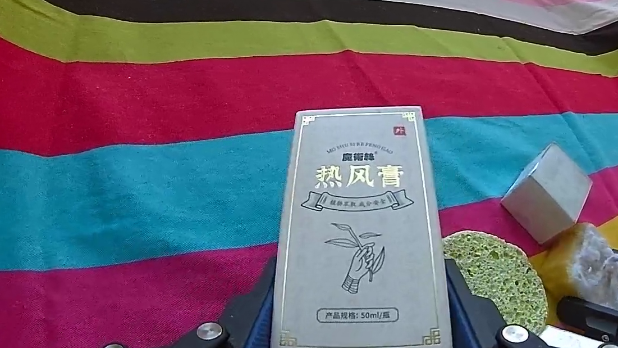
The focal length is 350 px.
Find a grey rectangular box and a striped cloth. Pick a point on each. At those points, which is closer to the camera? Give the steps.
Grey rectangular box: pixel (361, 284), depth ≈ 9.0 cm
Striped cloth: pixel (131, 18), depth ≈ 19.2 cm
Comparison: 9.0 < 19.2
Closer: grey rectangular box
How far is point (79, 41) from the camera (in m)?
0.159
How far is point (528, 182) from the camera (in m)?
0.175
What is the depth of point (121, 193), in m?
0.141
